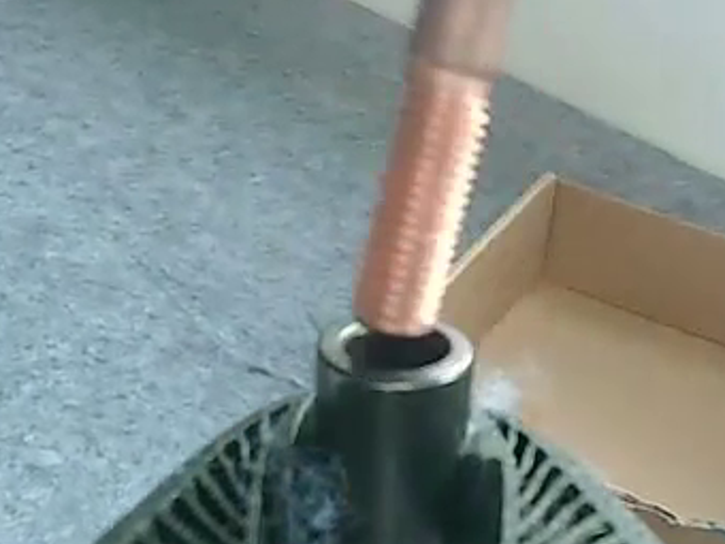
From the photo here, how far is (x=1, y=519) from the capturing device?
0.29 meters

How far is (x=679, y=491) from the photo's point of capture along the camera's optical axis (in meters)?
0.32

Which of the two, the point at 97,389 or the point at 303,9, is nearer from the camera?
the point at 97,389

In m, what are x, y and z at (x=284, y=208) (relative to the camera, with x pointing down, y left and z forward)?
(-0.030, 0.036, 0.456)

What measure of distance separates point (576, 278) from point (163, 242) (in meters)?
0.18

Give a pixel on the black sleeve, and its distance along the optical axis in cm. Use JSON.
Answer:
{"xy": [382, 528], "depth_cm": 11.0}

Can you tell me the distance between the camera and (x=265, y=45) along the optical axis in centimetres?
62.3

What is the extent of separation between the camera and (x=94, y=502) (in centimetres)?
30.1

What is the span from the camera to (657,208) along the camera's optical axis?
0.49 m

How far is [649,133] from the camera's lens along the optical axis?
1.804ft

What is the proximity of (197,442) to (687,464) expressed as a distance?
16.7 cm

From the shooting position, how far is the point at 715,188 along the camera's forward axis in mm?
511

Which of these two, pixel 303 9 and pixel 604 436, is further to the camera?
pixel 303 9

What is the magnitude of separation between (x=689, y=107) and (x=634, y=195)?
2.80 inches

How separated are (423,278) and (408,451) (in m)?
0.02

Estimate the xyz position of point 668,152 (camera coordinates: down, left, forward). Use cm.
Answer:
(-6.9, -17.7, 54.4)

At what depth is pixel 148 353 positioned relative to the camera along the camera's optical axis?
1.184 ft

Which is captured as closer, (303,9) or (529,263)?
(529,263)
